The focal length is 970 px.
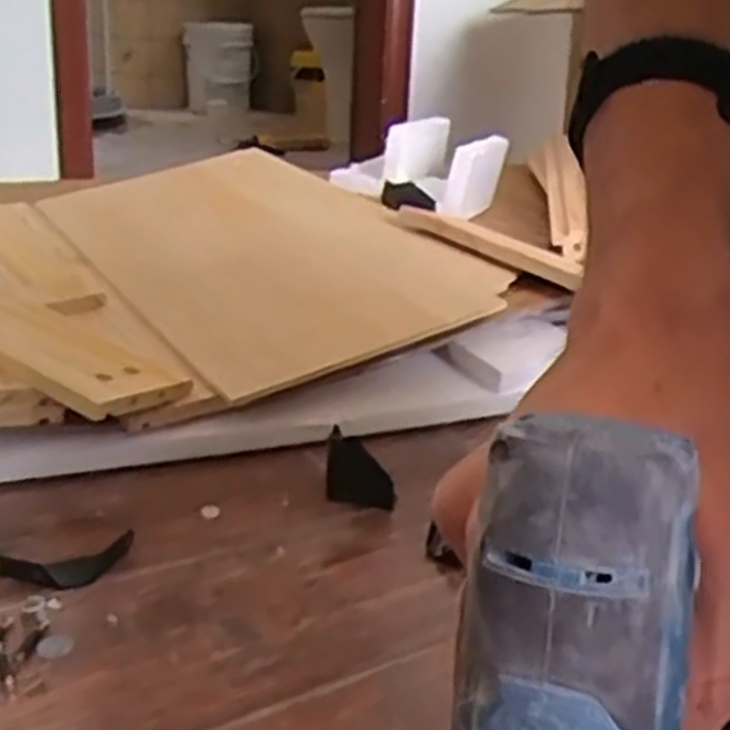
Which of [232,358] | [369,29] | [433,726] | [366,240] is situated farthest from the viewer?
[369,29]

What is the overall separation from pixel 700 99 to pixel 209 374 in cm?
54.1

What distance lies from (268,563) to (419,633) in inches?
4.83

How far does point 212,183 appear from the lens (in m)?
1.185

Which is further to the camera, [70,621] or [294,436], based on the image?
[294,436]

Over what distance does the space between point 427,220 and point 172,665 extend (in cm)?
64.1

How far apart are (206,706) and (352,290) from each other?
521 millimetres

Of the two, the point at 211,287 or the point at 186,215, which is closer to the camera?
the point at 211,287

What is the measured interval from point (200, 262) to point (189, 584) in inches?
17.79

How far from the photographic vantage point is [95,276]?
97.7 centimetres

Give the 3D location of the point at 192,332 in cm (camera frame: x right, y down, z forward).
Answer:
(-15.4, -2.9, 86.9)

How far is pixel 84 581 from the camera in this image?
633mm

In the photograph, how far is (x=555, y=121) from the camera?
6.059 ft

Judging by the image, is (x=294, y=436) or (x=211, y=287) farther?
(x=211, y=287)

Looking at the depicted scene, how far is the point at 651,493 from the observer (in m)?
0.190

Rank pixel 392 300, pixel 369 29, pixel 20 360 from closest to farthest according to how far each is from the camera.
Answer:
pixel 20 360 → pixel 392 300 → pixel 369 29

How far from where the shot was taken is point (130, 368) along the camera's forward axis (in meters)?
0.778

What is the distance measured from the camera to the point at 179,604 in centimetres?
62.0

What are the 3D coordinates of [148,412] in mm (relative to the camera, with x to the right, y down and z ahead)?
(-173, 38, 777)

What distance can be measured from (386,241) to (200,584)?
52.9cm

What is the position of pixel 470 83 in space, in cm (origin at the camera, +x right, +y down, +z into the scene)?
(19.1, -51.3, 176.7)

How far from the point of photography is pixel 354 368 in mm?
861

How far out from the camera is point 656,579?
0.191m
